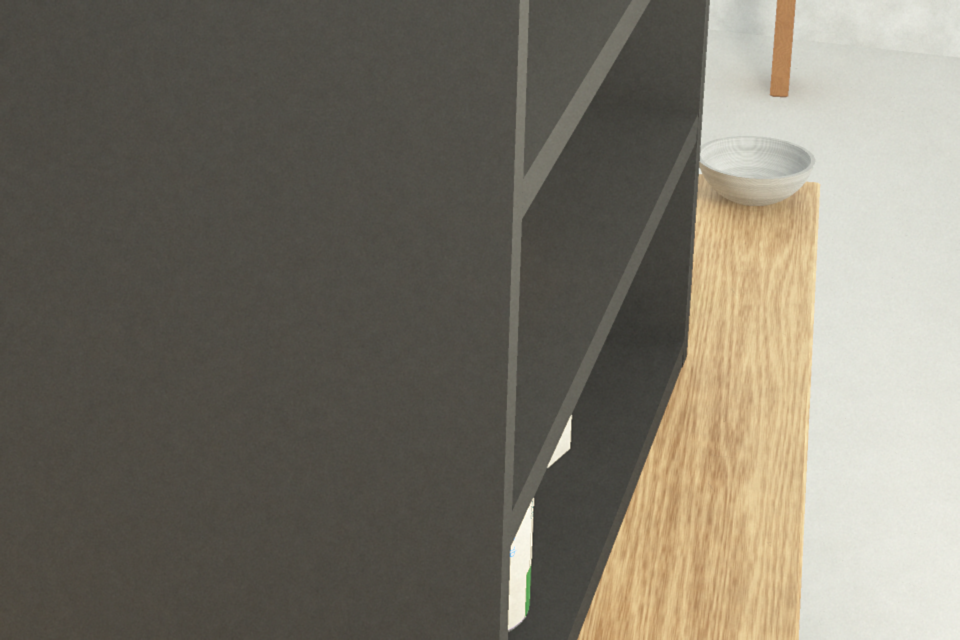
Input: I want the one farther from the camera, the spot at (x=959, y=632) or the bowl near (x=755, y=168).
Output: spot at (x=959, y=632)
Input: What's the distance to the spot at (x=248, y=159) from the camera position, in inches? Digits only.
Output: 39.4
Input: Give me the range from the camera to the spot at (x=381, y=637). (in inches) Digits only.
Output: 42.4
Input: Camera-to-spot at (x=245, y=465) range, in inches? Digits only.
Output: 41.7
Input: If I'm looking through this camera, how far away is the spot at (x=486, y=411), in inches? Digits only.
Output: 40.2
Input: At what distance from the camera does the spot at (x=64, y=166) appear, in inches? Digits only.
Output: 40.2
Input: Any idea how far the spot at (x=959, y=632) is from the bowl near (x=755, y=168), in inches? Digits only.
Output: 40.3
